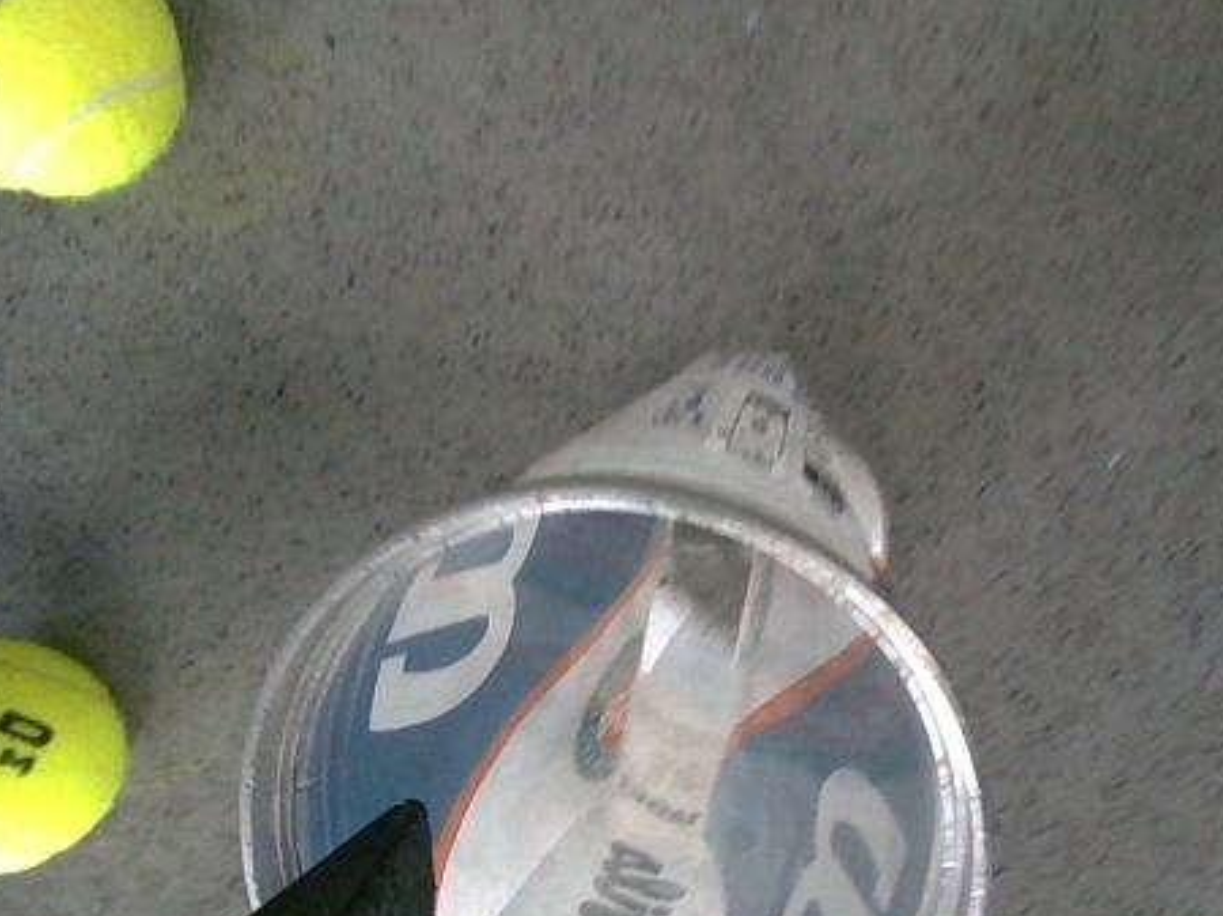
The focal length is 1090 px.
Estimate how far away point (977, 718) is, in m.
0.32
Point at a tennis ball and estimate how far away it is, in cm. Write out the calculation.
Pixel: (12, 754)
Endpoints: (10, 640), (10, 871)
Size in the image = 871 − 640 = 231 px
Physical size ≈ 6.5 cm
Distance from the camera = focal length × physical size / size in the image = 1090 × 6.5 / 231 = 30.7 cm
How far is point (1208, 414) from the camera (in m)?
0.30
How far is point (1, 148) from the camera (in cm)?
25.7
